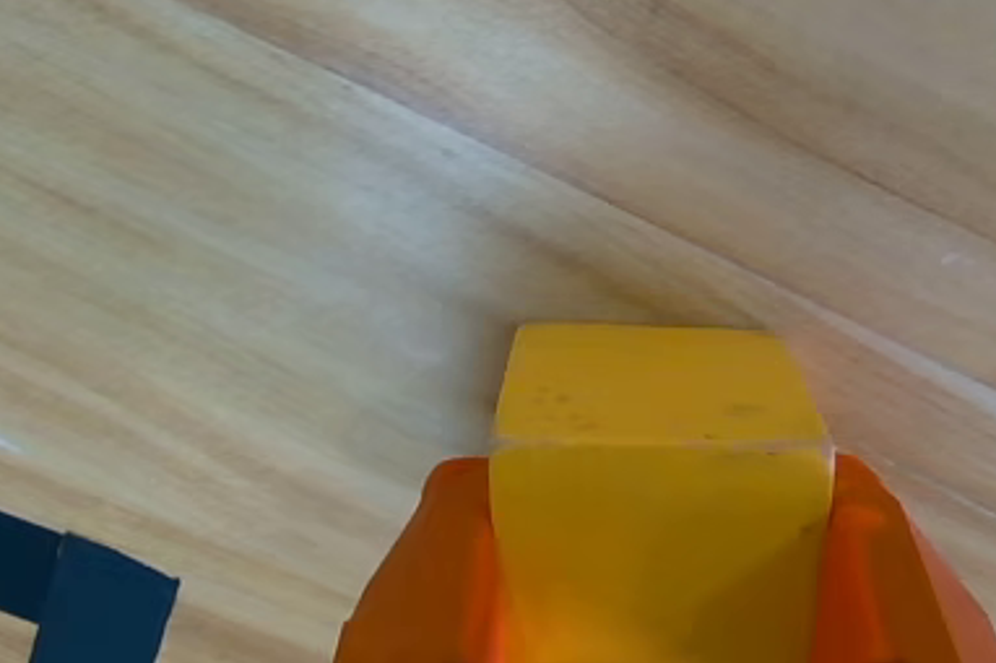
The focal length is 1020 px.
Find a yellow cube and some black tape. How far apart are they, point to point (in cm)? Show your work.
Yellow cube: at (664, 453), depth ≈ 11.8 cm
Black tape: at (97, 607), depth ≈ 17.2 cm
Difference across the image ≈ 9.7 cm
Depth difference = 17.2 - 11.8 = 5.4 cm
Total distance = √(difference across the image² + depth difference²) = √(9.7² + 5.4²) = 11.1 cm
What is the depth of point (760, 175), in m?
0.140
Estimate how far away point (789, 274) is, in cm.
14.6
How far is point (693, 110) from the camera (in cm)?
13.6
